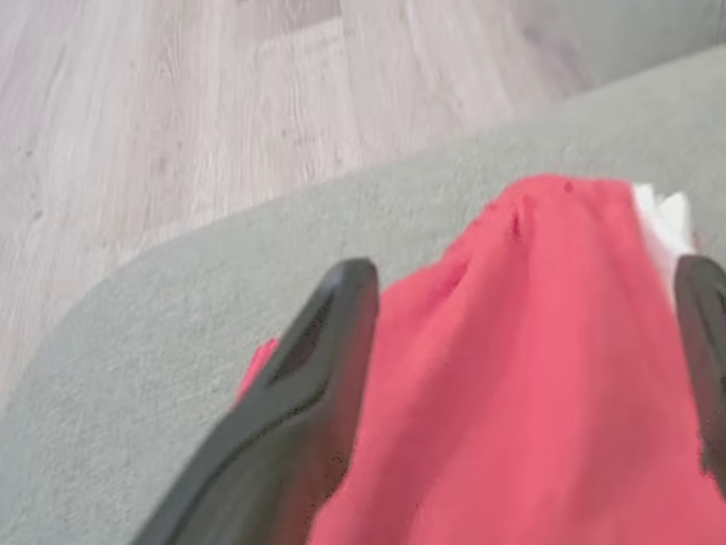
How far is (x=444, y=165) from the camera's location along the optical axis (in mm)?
297

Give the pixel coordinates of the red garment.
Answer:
(525, 498)

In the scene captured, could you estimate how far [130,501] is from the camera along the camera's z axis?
25.8 cm

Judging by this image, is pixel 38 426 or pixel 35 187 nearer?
pixel 38 426

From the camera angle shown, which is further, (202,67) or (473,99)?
(202,67)

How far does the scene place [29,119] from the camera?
116.7 centimetres

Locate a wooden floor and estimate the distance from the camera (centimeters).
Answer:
(5, 28), 138.2 centimeters

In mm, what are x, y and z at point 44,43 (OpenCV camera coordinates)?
(-501, -370, 1295)

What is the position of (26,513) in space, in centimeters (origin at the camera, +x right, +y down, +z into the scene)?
(-10.7, 7.8, 27.4)

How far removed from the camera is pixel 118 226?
3.126 ft

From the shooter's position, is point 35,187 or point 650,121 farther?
point 35,187

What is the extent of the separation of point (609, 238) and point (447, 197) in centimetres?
12.5

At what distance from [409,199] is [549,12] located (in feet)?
2.363

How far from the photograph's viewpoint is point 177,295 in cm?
30.6

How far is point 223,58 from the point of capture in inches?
43.05

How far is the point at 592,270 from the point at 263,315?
152mm

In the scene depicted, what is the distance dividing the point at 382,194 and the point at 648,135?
0.106 meters

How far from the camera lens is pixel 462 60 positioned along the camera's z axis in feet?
2.978

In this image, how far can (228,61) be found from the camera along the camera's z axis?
108.5 cm
